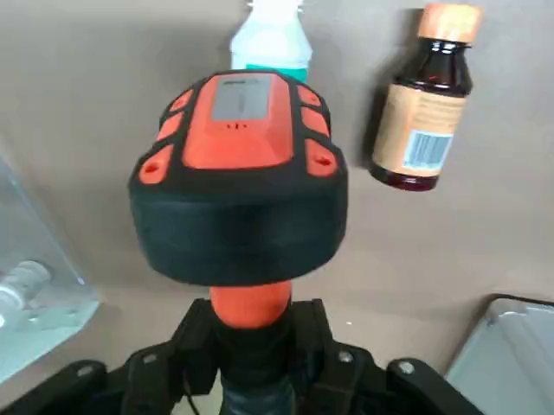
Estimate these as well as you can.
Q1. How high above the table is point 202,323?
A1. It's 14.7 cm up.

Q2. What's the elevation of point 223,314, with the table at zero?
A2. Its height is 15.3 cm.

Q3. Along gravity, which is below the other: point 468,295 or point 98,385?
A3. Point 468,295 is lower.

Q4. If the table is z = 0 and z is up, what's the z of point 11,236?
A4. It's 0.0 cm up.

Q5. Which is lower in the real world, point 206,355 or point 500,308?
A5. It's point 500,308.

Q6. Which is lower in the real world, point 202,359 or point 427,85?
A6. It's point 427,85.

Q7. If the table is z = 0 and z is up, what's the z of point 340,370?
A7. It's 16.8 cm up.

